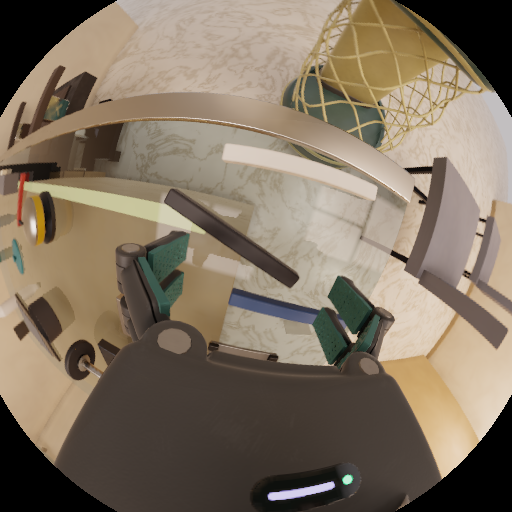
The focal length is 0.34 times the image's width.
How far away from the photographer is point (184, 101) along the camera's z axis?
0.328 ft

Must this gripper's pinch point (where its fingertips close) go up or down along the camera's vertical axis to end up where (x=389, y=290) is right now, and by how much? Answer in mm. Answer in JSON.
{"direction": "down", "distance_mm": 247}

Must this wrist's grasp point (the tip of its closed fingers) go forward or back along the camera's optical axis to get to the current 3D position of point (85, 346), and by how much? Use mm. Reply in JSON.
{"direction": "forward", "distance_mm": 52}

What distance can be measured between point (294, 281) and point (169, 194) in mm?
125

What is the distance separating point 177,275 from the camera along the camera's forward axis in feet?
0.379

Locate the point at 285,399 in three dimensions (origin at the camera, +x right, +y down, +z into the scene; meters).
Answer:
(0.006, 0.028, 0.026)

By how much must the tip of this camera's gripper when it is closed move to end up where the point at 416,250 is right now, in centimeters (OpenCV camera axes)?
(62.8, -4.4, 35.7)

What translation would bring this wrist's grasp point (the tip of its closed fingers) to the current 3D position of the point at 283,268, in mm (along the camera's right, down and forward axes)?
(21, -12, 13)

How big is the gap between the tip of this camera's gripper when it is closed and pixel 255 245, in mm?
32

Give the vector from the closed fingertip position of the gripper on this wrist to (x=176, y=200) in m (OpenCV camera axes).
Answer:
(-0.063, -0.065, -0.005)

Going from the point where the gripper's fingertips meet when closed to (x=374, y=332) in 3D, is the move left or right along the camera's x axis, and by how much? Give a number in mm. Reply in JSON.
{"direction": "right", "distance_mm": 50}

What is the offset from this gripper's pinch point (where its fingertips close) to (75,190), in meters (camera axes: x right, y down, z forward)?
(-0.320, -0.138, 0.048)

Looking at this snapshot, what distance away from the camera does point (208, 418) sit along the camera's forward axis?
0.062 ft

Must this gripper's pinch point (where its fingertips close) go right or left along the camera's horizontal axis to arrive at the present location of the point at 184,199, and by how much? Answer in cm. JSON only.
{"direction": "left", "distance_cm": 5.7}

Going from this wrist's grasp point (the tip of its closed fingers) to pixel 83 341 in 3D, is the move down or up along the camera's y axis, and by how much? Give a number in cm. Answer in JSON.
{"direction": "down", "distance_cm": 13.2}

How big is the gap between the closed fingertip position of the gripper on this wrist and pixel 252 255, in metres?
0.025

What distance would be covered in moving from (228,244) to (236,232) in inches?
0.44

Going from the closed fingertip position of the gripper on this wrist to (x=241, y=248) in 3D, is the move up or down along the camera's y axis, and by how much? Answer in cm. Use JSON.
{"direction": "up", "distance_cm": 2.8}

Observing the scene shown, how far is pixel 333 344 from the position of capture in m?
0.100

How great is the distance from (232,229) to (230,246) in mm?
13
